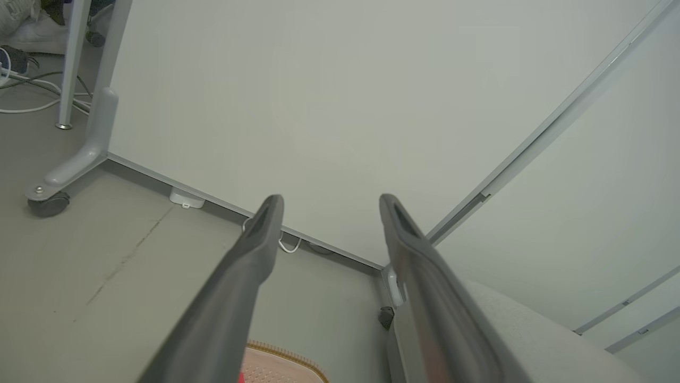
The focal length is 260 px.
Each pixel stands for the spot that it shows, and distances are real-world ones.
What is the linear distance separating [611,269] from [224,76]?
1.645 meters

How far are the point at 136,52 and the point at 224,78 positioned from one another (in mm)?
187

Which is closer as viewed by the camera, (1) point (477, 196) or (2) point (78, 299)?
(2) point (78, 299)

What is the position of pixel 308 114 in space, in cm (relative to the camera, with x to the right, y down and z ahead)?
(-7.6, -16.9, 64.2)

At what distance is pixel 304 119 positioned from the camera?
0.646 meters

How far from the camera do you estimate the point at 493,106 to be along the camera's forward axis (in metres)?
0.669

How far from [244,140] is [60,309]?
18.82 inches

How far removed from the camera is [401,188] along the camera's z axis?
77.9 cm

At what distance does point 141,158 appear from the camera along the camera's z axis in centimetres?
66.3

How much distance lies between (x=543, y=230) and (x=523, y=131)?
0.440 m

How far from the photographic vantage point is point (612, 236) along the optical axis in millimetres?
967

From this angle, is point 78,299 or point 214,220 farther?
point 214,220

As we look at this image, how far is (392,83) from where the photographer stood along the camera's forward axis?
2.031 ft

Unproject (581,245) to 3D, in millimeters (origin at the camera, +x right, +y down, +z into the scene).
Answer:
(943, 244, 978)

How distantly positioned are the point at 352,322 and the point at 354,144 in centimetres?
53.2

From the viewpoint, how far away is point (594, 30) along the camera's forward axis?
1.914ft

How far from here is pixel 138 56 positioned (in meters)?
0.545

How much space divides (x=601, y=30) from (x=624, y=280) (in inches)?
47.18

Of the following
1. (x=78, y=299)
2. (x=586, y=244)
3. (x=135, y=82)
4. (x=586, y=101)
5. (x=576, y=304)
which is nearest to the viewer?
(x=78, y=299)

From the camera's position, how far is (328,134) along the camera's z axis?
0.673 meters

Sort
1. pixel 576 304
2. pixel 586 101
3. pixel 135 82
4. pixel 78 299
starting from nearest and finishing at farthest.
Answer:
pixel 78 299 < pixel 135 82 < pixel 586 101 < pixel 576 304

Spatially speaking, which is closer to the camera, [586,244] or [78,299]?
[78,299]

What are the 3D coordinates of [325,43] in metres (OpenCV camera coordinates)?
(-0.032, -0.303, 0.564)
